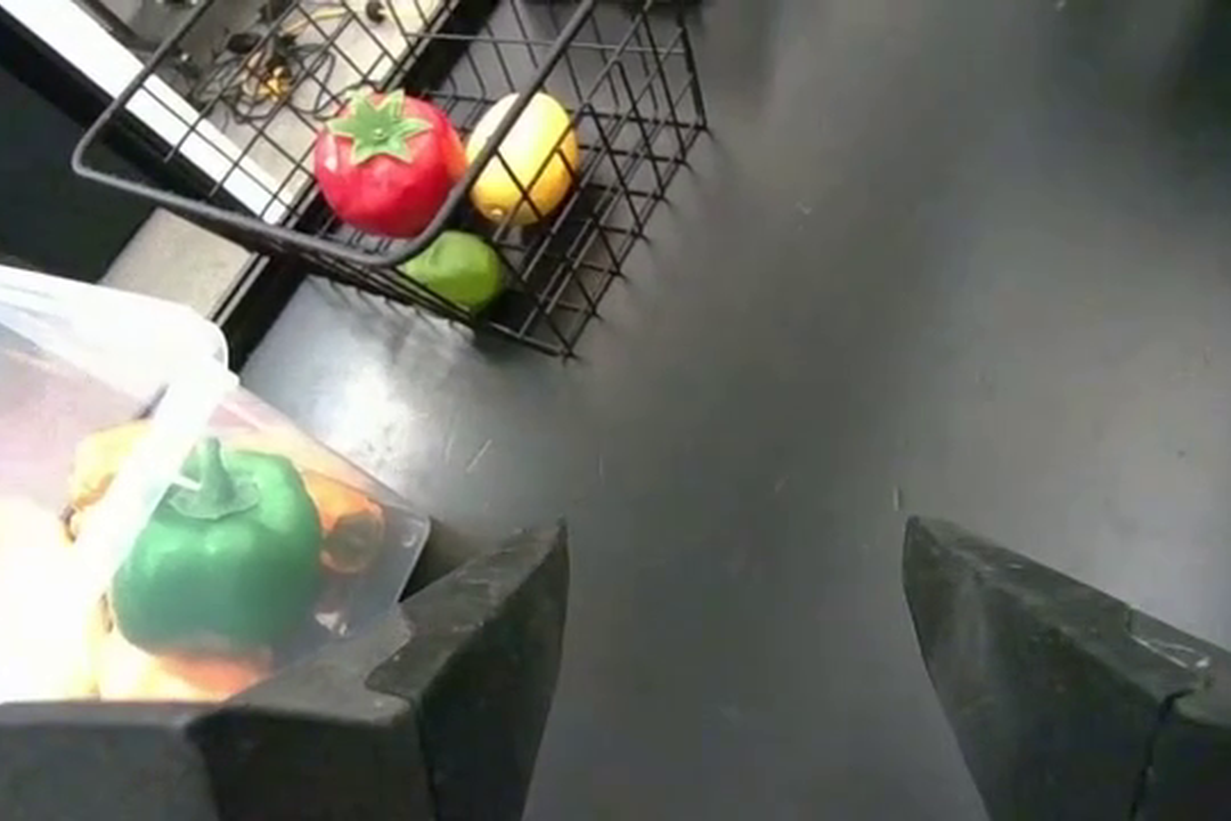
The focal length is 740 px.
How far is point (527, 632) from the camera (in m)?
0.084
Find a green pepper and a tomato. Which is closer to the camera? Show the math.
Green pepper: pixel (217, 580), depth: about 26.0 cm
Tomato: pixel (388, 158), depth: about 34.4 cm
Comparison: 26.0 < 34.4
Answer: green pepper
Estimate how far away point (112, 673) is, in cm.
23.1
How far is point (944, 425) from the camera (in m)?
0.291
